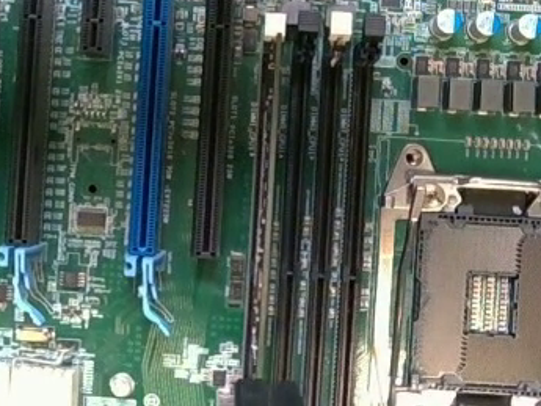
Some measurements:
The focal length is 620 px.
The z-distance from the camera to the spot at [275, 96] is 0.21 m.
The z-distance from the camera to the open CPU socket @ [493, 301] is 0.22 m.
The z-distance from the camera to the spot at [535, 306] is 0.22 m.
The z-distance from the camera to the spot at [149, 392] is 0.21 m.
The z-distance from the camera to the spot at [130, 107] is 0.21 m.
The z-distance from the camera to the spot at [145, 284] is 0.19 m.
